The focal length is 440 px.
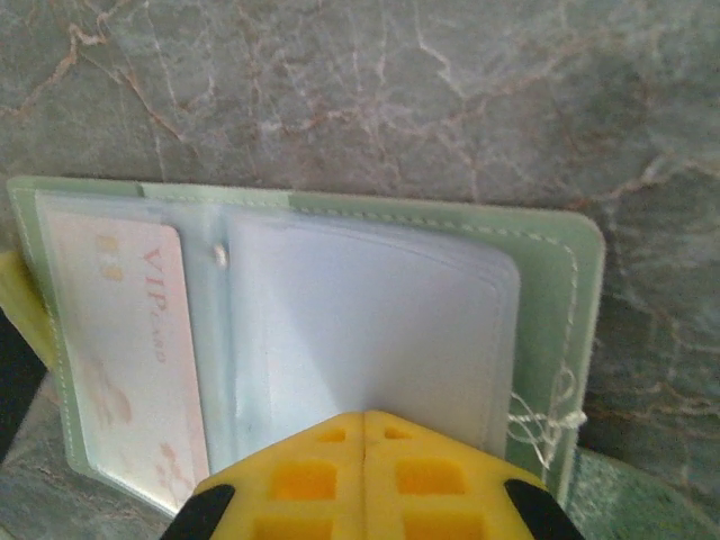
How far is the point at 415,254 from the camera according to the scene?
8.1cm

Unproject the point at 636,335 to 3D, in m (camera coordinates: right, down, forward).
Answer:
(0.043, 0.011, 0.069)

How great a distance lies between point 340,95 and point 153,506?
152 mm

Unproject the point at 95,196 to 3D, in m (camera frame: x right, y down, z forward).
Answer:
(-0.076, -0.020, 0.123)

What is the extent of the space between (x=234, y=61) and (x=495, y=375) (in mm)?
82

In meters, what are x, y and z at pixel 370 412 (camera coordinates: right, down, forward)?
(0.001, 0.029, 0.088)

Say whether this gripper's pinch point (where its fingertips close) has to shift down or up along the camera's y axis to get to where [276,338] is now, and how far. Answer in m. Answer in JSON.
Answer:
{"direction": "up", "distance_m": 0.019}

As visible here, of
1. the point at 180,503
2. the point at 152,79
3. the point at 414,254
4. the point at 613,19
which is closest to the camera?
the point at 613,19

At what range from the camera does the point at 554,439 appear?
79 millimetres

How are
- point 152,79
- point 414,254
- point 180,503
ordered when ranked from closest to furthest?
point 414,254 < point 152,79 < point 180,503

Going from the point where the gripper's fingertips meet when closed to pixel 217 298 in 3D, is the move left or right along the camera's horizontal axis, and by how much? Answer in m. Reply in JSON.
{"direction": "left", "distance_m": 0.037}

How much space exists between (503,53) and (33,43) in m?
0.130

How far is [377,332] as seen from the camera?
8.9 centimetres

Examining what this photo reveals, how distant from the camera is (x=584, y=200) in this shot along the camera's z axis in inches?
2.68

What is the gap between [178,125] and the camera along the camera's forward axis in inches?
4.10

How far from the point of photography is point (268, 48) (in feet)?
0.288

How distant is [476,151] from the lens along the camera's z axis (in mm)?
74

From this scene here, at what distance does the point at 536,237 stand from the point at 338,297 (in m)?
0.040

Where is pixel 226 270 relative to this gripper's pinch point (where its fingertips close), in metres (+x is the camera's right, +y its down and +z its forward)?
(-0.033, -0.034, 0.012)

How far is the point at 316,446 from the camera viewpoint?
0.075 metres

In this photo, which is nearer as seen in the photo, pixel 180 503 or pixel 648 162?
pixel 648 162

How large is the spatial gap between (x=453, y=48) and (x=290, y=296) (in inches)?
2.29

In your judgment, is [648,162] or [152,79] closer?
[648,162]

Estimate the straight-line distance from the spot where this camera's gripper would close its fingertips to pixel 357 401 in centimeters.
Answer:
0.7

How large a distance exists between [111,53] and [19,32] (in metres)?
0.040

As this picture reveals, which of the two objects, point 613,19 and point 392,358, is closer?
point 613,19

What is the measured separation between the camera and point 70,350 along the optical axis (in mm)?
145
